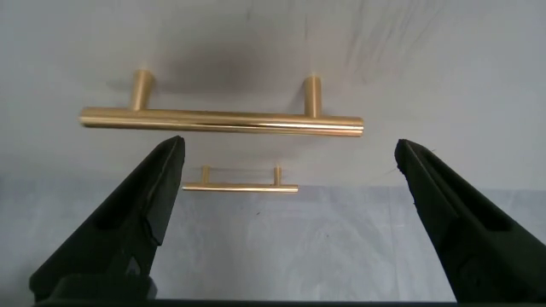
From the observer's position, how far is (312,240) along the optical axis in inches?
21.74

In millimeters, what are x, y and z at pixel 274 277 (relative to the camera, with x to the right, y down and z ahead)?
(5, 238, 534)

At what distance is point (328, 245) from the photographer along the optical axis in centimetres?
55.3

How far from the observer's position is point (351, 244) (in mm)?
558

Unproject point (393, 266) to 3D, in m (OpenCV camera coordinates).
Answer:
(0.243, 0.228, 0.558)

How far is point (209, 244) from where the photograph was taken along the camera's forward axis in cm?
53.4

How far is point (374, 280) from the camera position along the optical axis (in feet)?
1.814

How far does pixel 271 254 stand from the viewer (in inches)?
21.28

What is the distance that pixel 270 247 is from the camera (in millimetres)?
543

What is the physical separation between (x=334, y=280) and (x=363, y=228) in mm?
117

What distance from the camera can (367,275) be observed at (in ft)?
1.811

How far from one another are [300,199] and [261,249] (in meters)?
0.124

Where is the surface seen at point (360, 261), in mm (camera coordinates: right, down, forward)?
(175, 215, 553)

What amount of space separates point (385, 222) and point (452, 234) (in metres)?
0.518

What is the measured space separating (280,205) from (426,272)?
324 mm

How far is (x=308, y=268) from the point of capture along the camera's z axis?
1.779 ft

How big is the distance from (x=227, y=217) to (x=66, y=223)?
29.3 centimetres

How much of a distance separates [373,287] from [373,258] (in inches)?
2.20
